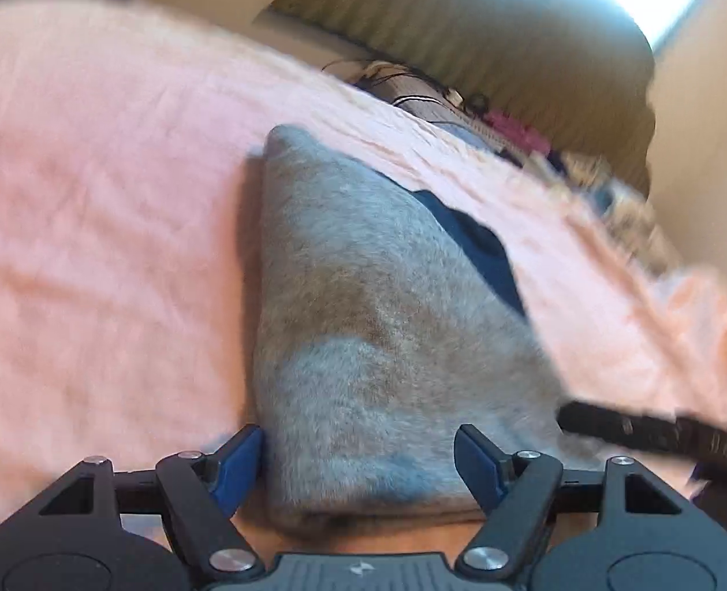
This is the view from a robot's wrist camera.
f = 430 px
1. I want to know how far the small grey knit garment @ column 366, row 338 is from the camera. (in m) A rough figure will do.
0.18
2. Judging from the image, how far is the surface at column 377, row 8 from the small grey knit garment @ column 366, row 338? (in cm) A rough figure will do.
129
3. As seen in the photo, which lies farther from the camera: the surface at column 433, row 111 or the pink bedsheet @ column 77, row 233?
surface at column 433, row 111
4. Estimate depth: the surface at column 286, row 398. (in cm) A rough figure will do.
15
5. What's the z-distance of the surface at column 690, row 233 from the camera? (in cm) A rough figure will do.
177
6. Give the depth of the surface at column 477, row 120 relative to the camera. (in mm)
1276
